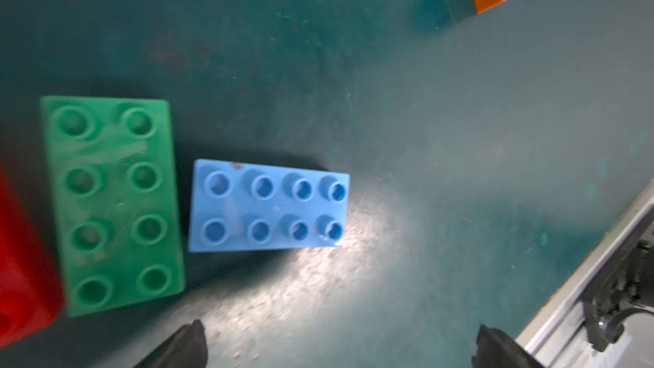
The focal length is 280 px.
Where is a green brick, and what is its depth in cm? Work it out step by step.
Position in the image: (110, 145)
Edges: (103, 98), (128, 304)
Apparent size = sqrt((128 - 103)^2 + (304 - 98)^2) = 208 px
True size: about 6.1 cm
Distance from the camera = focal length * true size / apparent size = 280 * 6.1 / 208 = 8.2 cm
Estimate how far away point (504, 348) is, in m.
0.082
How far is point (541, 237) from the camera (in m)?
0.234
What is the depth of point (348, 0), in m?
0.140
